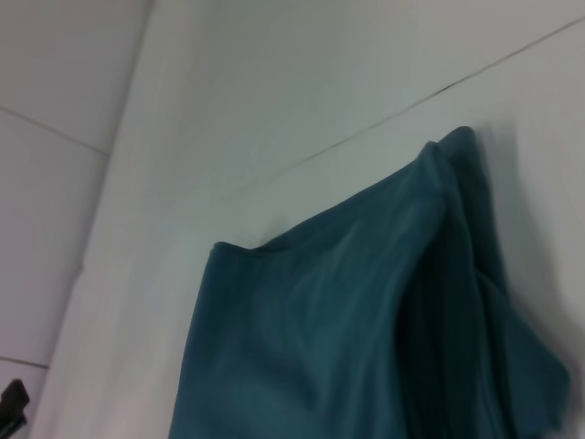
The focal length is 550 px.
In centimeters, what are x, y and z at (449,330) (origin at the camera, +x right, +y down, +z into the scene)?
(8.1, 5.9, 29.9)

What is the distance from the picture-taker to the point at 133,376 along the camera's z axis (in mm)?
638

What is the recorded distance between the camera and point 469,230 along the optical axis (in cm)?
33.1

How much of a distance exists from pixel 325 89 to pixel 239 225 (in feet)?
0.534

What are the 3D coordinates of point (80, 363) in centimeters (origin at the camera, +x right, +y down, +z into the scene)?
(-30.4, 19.9, 78.3)

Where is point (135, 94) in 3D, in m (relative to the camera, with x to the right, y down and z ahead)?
(-0.310, -0.242, 1.064)

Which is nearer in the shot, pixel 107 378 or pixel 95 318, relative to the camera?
pixel 107 378

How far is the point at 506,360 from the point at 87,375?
0.622 metres

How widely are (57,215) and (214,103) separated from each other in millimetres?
368

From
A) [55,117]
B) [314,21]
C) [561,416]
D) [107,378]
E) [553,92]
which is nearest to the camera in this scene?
[561,416]

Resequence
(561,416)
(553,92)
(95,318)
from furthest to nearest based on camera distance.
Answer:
(95,318) > (553,92) > (561,416)

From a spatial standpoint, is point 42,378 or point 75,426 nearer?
point 75,426

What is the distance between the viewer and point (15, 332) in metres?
0.838

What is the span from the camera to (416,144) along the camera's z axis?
16.23 inches

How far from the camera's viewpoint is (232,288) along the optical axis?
46.0 cm

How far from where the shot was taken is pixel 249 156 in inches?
24.12

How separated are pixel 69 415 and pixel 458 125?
63.6 centimetres

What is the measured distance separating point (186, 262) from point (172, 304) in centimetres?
5.0

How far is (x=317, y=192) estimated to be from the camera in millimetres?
488

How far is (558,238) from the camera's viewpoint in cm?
30.0

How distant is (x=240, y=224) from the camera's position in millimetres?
574

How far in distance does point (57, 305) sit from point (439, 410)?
0.756 metres

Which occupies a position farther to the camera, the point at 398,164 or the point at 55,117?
the point at 55,117
